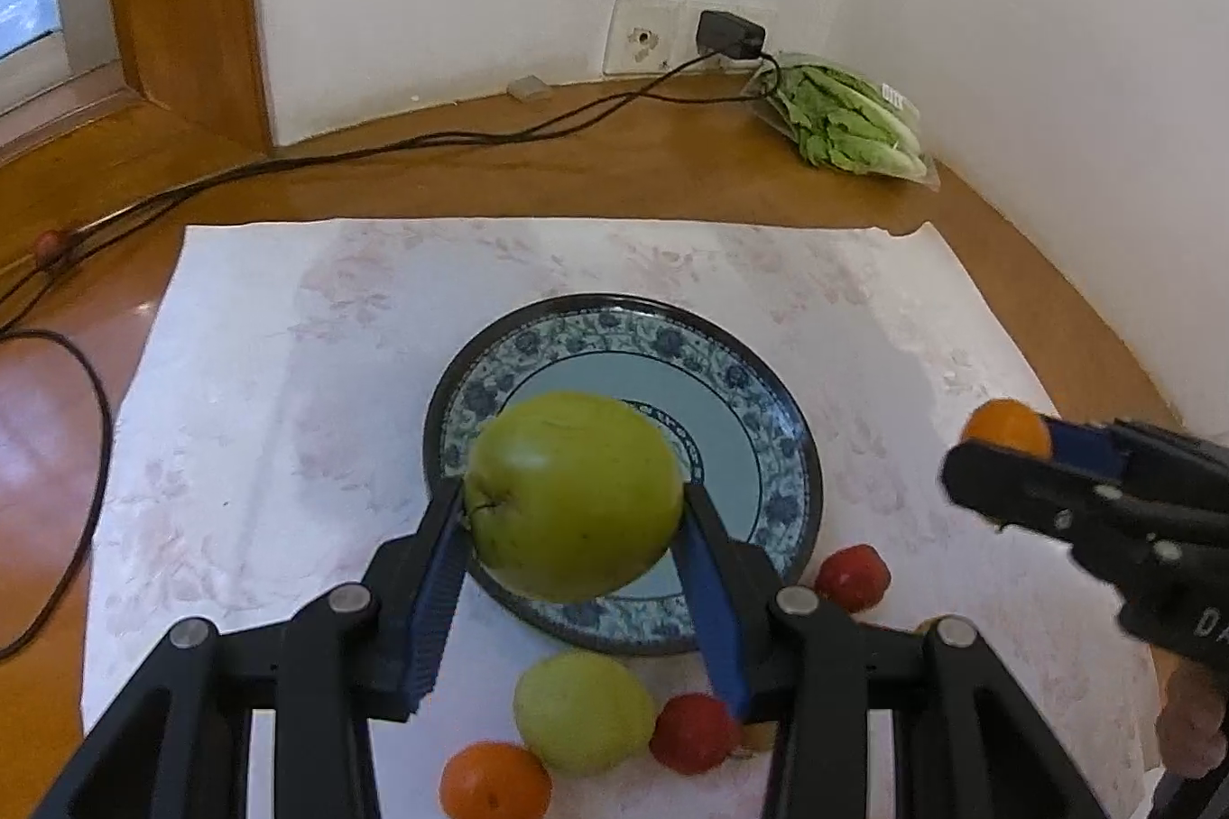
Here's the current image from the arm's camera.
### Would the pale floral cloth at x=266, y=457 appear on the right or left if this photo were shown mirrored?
right

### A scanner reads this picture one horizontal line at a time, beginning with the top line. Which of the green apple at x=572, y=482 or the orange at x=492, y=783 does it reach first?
the green apple

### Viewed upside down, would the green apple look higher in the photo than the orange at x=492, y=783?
no

